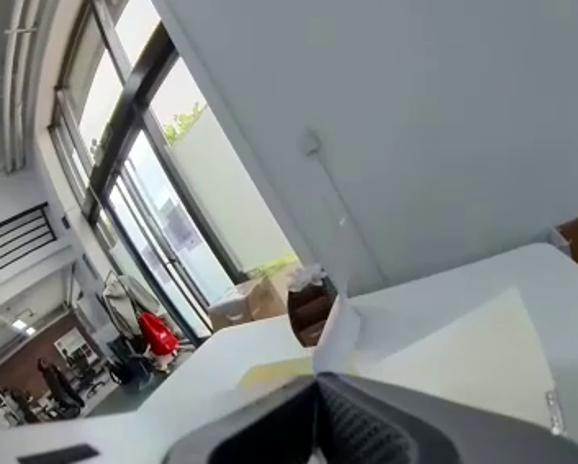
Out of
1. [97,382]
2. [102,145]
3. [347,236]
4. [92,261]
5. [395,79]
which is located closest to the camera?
[395,79]

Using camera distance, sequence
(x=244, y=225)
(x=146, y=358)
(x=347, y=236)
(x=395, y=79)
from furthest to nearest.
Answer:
(x=146, y=358), (x=244, y=225), (x=347, y=236), (x=395, y=79)

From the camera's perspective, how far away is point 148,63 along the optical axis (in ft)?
5.47

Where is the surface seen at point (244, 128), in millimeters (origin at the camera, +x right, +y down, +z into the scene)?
(-227, -523, 1216)

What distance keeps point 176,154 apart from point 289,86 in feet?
4.49

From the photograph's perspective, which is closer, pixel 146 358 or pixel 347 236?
pixel 347 236

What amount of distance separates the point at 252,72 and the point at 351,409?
1.31m

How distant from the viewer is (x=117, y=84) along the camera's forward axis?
2.09 meters

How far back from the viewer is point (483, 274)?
15.32 inches

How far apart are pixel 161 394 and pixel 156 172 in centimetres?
204.0

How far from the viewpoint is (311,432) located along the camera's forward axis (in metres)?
0.09

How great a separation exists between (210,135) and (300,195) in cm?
97.6

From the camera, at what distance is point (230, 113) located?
1.21 m

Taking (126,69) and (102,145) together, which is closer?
(126,69)

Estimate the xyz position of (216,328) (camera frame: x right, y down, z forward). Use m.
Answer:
(-0.527, 0.685, 1.677)

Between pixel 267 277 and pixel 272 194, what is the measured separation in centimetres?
70.1

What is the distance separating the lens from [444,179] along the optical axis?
828mm

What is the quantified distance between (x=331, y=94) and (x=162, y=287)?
9.881 feet

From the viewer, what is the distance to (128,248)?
2974 mm

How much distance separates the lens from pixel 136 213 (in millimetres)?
2561

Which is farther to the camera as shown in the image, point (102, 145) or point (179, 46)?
point (102, 145)

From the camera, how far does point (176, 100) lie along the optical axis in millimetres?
1806

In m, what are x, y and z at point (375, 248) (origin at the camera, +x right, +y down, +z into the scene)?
(0.396, 0.072, 1.085)
